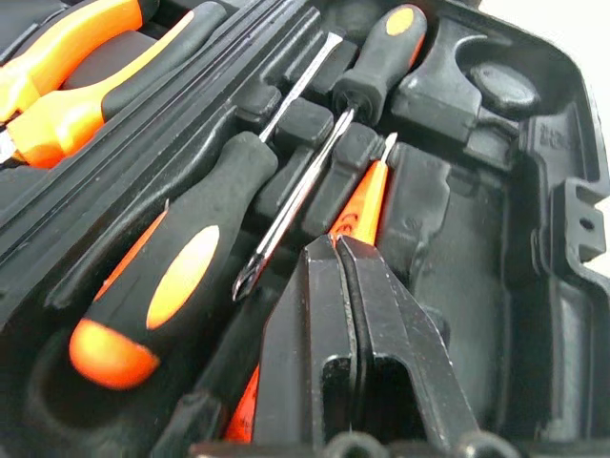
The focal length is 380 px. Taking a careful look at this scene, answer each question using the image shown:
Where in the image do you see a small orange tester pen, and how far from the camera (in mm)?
(361,205), 117 mm

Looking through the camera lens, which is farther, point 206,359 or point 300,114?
point 300,114

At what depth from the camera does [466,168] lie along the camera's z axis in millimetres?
152

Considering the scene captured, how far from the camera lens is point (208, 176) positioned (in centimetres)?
11.2

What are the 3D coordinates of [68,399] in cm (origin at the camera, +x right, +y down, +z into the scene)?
(-5.3, 3.8, 8.4)

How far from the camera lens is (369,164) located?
13.0 cm

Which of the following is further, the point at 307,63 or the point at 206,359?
the point at 307,63

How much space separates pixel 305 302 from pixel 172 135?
7.1 cm

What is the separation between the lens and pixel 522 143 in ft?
0.491

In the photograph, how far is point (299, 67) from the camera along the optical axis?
15.3 centimetres

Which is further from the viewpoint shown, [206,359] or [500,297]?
[500,297]

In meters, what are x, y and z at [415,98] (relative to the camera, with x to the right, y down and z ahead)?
(0.044, -0.053, 0.151)

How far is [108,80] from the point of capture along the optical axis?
0.120m

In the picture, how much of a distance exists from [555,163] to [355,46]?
9.4 centimetres

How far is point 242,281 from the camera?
0.335 feet

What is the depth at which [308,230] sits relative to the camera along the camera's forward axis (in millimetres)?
114

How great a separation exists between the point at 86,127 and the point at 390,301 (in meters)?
0.102

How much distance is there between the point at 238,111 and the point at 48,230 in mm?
69
